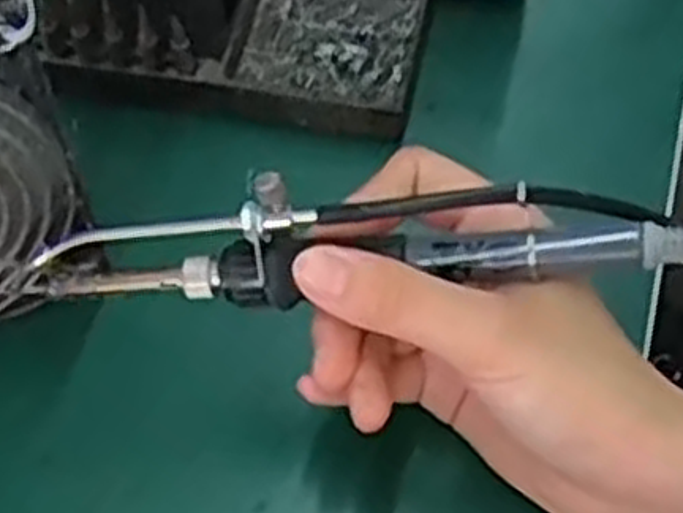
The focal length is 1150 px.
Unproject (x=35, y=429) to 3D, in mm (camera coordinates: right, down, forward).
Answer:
(-96, 55, 362)

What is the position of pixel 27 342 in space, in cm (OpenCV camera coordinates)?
(-10.4, 2.9, 38.4)

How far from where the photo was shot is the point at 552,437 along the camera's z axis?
0.996 ft

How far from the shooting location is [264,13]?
0.469 metres

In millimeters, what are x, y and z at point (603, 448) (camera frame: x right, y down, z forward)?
(70, 51, 302)

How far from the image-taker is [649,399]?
30.4cm

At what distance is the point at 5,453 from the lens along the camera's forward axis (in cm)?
35.7

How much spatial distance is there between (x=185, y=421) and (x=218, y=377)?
1.7 cm

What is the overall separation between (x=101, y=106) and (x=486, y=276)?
0.189 metres

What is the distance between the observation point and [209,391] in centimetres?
36.2

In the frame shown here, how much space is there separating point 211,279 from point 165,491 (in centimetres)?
6.8

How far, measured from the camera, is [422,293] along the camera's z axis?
30.7 centimetres

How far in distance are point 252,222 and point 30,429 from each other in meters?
0.106

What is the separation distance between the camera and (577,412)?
11.77 inches

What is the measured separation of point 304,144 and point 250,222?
12.9 centimetres

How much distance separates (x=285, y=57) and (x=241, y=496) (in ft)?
0.607

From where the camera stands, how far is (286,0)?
1.546 feet

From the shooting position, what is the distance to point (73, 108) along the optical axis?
1.446ft
